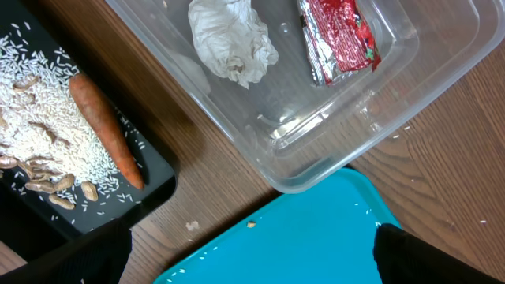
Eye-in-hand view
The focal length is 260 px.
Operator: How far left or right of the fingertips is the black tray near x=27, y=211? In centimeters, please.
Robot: Left: 25.2 centimetres
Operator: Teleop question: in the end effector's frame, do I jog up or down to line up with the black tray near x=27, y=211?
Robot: Down
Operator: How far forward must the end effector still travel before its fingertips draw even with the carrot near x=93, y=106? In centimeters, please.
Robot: 15.5 centimetres
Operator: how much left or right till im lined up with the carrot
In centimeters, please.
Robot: Left: 14.7 centimetres
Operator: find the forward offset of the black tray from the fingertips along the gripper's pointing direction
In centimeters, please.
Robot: 14.8 centimetres
